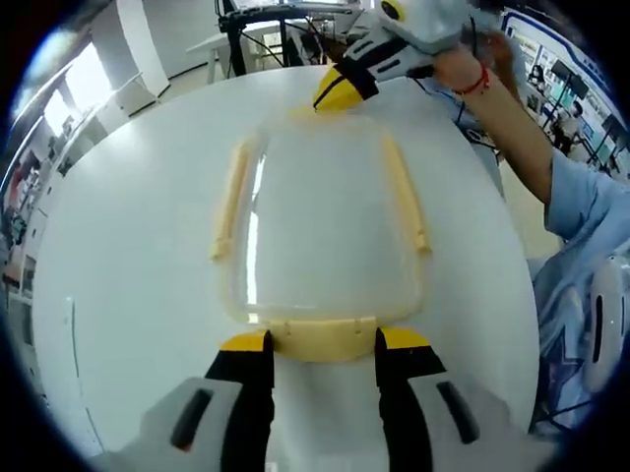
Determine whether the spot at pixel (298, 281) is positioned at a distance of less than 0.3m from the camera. Yes.
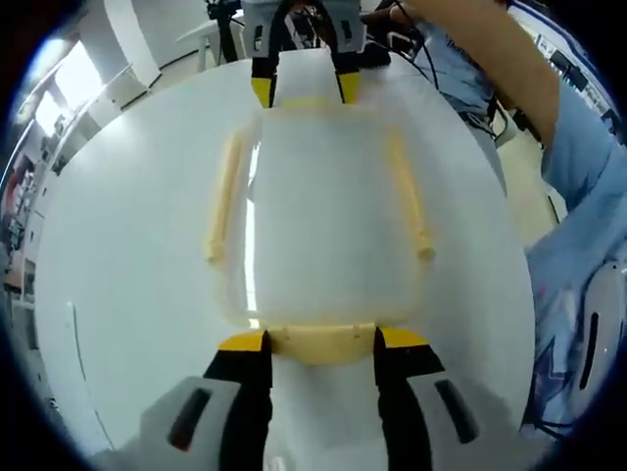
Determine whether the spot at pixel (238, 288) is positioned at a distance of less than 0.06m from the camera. No.
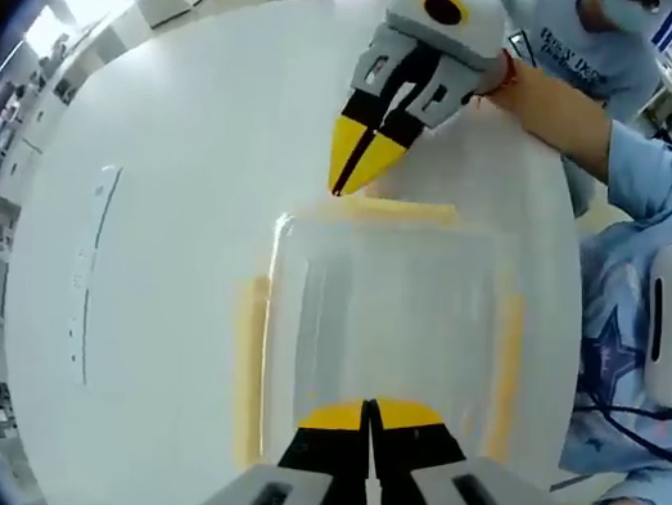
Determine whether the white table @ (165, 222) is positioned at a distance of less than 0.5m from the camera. Yes.
